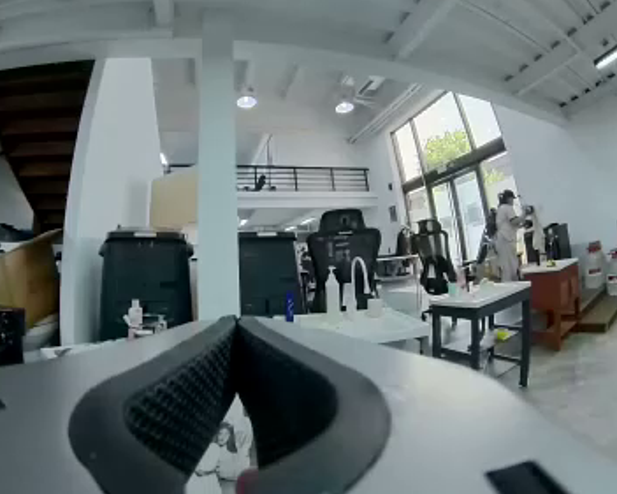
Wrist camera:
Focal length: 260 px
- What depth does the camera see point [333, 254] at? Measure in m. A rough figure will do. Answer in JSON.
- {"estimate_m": 2.0}
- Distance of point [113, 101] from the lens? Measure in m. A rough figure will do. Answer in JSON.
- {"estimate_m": 1.6}
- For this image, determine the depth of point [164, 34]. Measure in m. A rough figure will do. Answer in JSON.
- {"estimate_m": 1.2}
